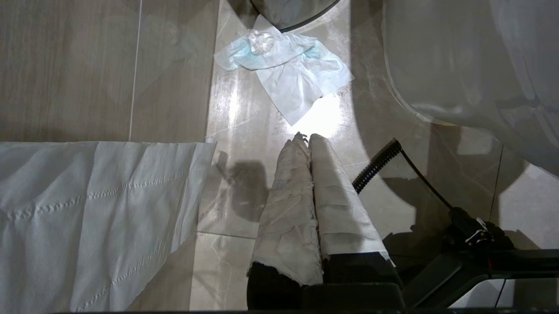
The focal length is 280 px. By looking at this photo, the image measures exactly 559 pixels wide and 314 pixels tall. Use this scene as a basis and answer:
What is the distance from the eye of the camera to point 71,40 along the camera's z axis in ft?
0.724

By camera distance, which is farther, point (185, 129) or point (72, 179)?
point (185, 129)

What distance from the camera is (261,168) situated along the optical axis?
590 millimetres

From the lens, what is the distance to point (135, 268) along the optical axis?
0.169 m

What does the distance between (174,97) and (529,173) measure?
0.699 metres

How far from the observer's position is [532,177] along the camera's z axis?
575mm

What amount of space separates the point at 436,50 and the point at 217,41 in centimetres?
40.6

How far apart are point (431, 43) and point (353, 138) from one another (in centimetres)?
22.5

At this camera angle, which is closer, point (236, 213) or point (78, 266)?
point (78, 266)

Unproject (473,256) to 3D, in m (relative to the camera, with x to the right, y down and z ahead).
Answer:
(0.270, 0.133, 0.391)

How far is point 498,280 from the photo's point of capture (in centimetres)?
34.2

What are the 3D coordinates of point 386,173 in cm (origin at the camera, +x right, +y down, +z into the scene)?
(21.7, 2.4, 58.0)

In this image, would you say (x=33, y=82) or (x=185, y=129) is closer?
(x=33, y=82)

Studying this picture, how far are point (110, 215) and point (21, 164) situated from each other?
0.058 meters

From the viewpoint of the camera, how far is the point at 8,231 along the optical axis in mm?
85

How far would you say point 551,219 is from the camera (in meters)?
0.581

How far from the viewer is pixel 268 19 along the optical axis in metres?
0.535
